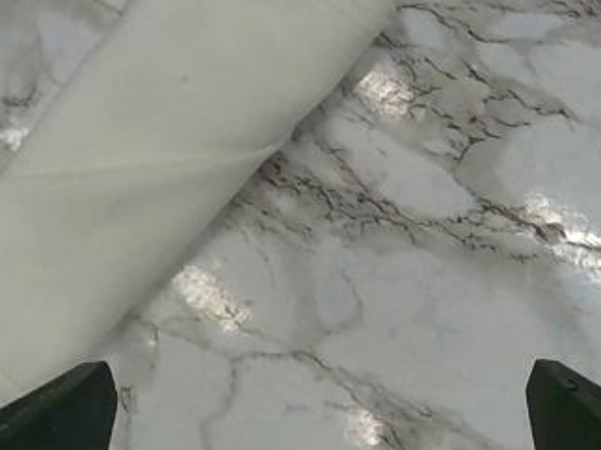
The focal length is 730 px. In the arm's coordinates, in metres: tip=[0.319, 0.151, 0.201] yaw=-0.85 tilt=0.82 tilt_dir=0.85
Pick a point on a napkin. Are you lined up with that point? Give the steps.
Napkin: pixel (257, 10)
Spot straight below the gripper: (392, 301)
Gap right in the picture ≈ -0.052 m
Gap up in the picture ≈ 0.124 m
Picture right, in the arm's axes = (cos(yaw), sin(yaw)) = (cos(-0.85), sin(-0.85)) = (0.660, -0.751)
Picture up, in the arm's axes = (-sin(yaw), cos(yaw)) = (0.751, 0.660)
Move = gap right × picture right + gap up × picture up = -0.052 × (0.660, -0.751) + 0.124 × (0.751, 0.660) = (0.059, 0.121) m
Target = tip + move = (0.319, 0.151) + (0.059, 0.121) = (0.378, 0.272) m
Distance to move = √(0.059² + 0.121²) = 0.135 m
Lined up (within 0.02 m)? 0.135 ≥ 0.02, so no
